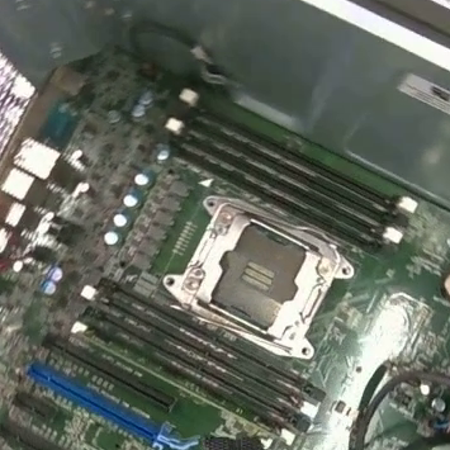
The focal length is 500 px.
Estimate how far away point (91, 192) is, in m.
0.319
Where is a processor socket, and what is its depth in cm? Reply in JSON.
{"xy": [259, 276], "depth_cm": 31.2}
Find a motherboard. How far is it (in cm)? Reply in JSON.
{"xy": [226, 276], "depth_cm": 31.2}
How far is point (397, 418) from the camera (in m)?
0.304
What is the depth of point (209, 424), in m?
0.310
